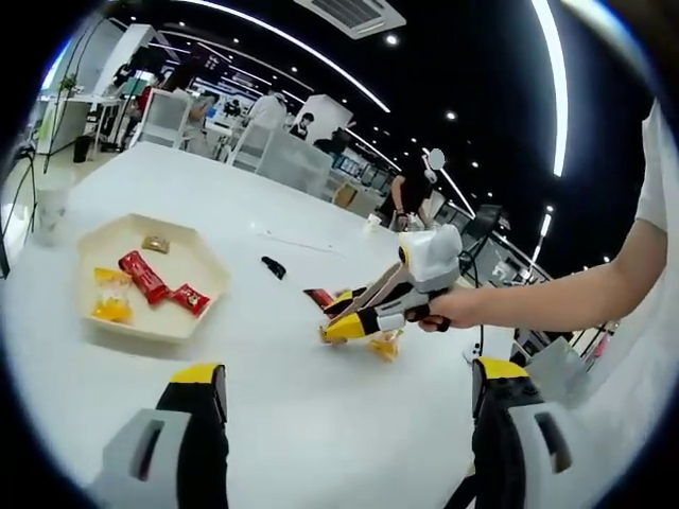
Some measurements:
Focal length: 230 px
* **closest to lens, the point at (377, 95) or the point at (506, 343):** point at (506, 343)
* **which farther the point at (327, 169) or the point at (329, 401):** point at (327, 169)
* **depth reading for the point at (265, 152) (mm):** 951
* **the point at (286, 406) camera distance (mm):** 180
